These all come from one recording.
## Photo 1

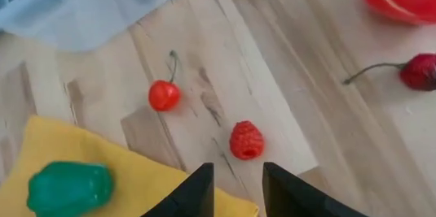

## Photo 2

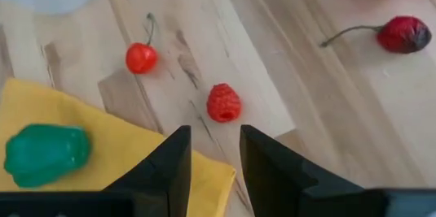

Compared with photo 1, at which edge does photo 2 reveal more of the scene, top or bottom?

Bottom.

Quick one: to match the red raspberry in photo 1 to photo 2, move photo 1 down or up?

Up.

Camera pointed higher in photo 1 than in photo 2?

Yes.

